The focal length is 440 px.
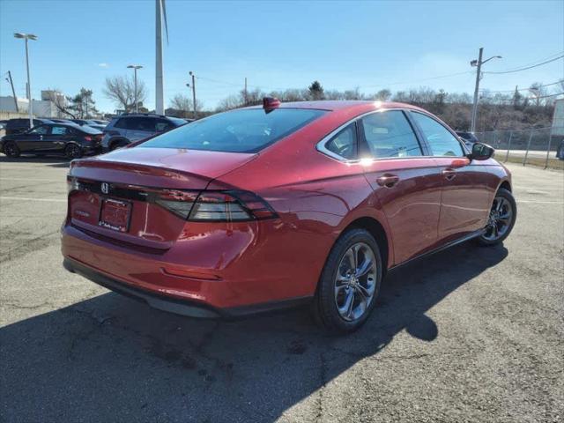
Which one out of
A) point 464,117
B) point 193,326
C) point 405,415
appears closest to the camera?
point 405,415

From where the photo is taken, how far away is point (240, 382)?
2.58 m

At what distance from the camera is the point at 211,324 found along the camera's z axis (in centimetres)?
332

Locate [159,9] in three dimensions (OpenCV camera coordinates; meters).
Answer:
(-6.32, -10.48, 22.73)

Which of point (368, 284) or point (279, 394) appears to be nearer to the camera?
point (279, 394)

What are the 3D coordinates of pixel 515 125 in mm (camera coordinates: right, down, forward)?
(38022, -14016, 71562)

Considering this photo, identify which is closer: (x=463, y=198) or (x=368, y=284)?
(x=368, y=284)

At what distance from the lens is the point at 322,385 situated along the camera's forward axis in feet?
8.43

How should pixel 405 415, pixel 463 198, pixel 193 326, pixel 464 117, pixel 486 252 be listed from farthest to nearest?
1. pixel 464 117
2. pixel 486 252
3. pixel 463 198
4. pixel 193 326
5. pixel 405 415

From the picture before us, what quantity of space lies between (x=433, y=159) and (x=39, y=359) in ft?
11.1

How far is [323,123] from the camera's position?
10.1 feet

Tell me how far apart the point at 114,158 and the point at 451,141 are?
328 cm

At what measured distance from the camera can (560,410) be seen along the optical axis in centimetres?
237

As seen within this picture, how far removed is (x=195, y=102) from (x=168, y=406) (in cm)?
6971

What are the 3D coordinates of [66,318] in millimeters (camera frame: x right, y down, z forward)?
(-1649, 819, 3357)

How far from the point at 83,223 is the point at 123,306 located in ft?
3.18

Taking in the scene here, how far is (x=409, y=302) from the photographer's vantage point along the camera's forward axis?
12.4ft

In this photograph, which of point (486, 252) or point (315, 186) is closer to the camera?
point (315, 186)

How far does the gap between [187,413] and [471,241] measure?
4.41 metres

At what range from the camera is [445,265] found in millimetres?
4809

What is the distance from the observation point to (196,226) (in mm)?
2338

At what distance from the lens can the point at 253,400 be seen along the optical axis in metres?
2.42

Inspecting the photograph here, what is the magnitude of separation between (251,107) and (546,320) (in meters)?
3.02
